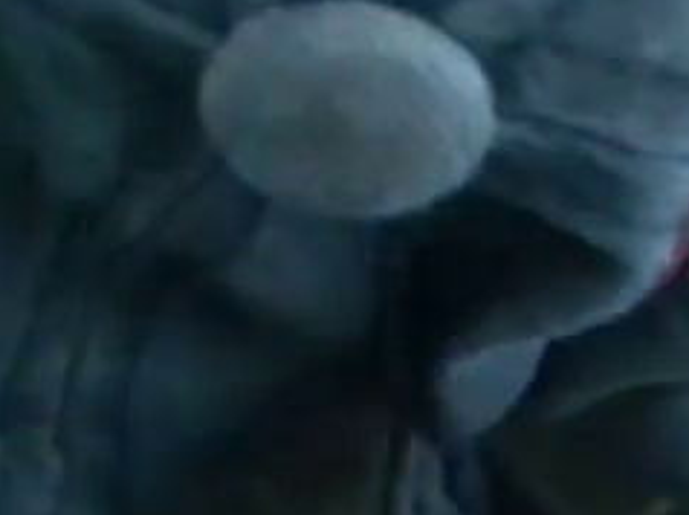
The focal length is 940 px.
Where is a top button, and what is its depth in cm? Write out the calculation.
Location: (348, 96)
Edges: (204, 73), (487, 144)
Size in the image = sqrt((487 - 204)^2 + (144 - 73)^2) = 292 px
True size ≈ 2.5 cm
Depth = focal length * true size / size in the image = 940 * 2.5 / 292 = 8.0 cm
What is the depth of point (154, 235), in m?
0.091
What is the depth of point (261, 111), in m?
0.080
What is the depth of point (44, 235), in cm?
9.3
